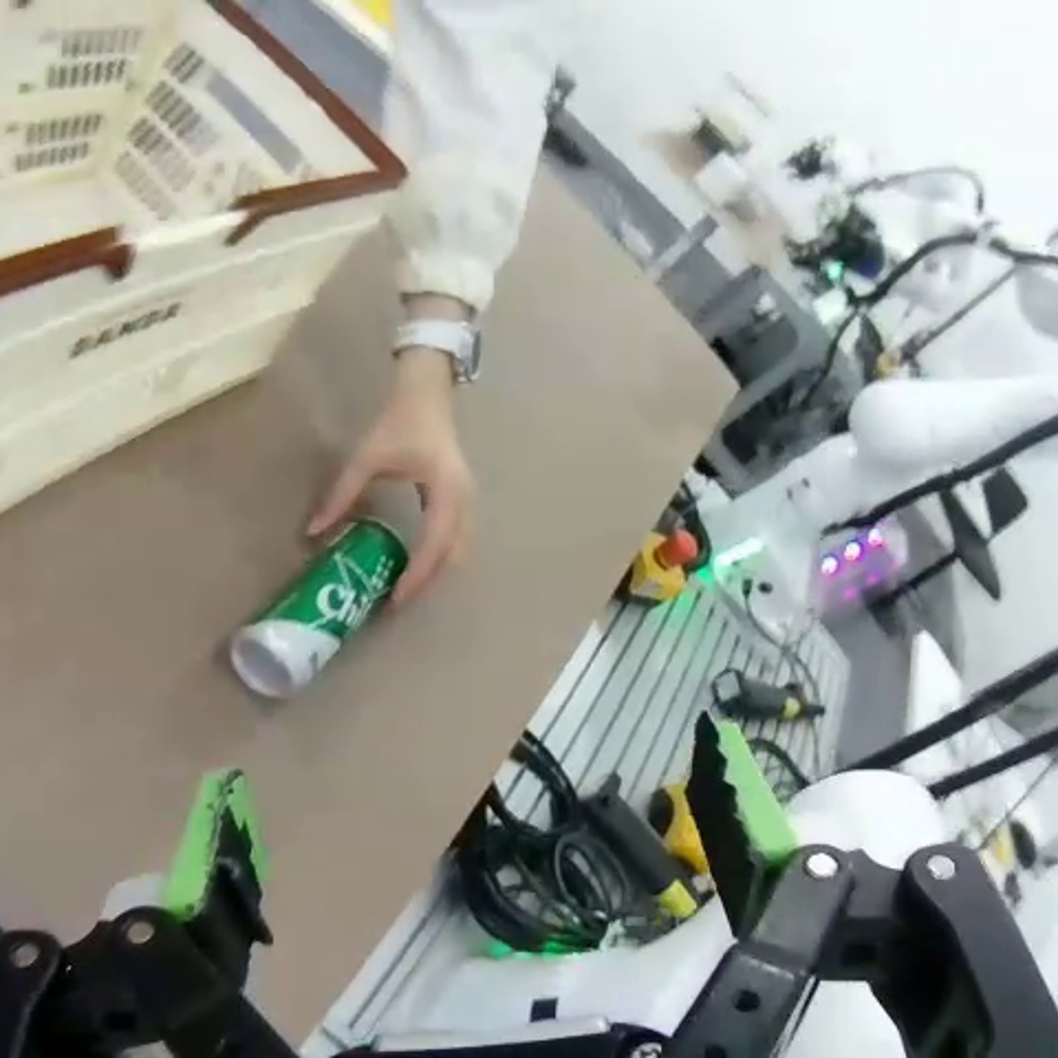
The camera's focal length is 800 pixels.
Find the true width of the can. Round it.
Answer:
5cm.
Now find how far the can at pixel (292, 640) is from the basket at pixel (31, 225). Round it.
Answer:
38cm.
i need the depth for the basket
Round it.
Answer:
52cm.
